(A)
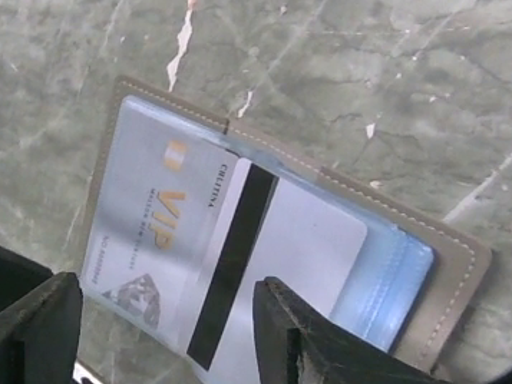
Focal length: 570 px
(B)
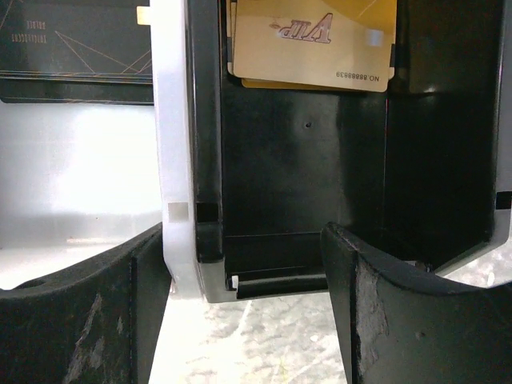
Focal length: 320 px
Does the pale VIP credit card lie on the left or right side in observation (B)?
right

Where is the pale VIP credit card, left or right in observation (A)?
left

